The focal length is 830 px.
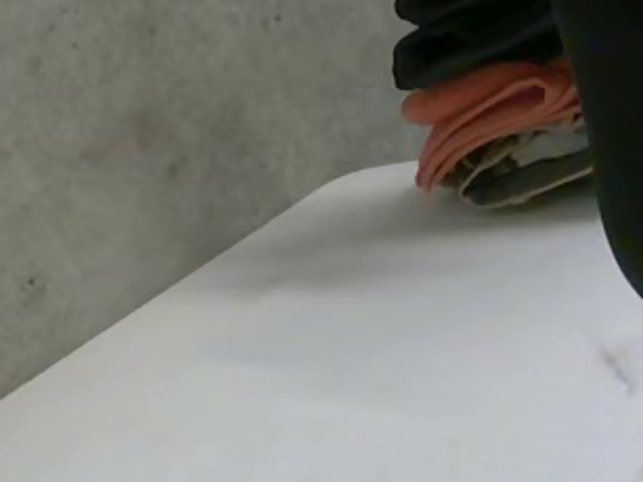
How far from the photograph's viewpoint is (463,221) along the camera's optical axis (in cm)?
69.7

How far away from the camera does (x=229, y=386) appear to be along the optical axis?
552mm

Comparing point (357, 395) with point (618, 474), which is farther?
point (357, 395)

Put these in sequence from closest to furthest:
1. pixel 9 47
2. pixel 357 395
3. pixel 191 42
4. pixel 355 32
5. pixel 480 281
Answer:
pixel 357 395 → pixel 480 281 → pixel 9 47 → pixel 191 42 → pixel 355 32

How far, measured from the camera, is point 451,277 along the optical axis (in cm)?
59.4

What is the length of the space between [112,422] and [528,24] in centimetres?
40.0

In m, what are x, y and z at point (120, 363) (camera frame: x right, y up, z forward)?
(-0.167, -0.101, 0.673)

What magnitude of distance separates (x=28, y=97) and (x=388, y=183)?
1.285 ft

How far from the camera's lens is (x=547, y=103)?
60.2 cm

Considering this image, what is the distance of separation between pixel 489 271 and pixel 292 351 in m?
0.14

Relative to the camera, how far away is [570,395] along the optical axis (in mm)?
410

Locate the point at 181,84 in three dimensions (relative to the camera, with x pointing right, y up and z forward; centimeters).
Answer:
(-15.2, 16.9, 87.1)

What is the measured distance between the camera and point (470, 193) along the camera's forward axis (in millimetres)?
682

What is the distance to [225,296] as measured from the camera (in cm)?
74.2

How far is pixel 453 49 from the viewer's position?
62.6 centimetres

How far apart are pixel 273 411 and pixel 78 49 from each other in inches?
18.05

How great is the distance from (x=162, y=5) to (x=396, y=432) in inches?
23.29

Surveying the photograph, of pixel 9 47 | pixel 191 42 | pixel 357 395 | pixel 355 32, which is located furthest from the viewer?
pixel 355 32

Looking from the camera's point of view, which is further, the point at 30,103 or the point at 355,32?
the point at 355,32

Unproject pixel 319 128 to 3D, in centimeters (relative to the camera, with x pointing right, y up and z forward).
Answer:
(-0.4, 14.0, 102.7)

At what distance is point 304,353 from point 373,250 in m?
0.17

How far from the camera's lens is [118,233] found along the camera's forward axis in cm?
80.4

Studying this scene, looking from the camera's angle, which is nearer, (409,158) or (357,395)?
(357,395)
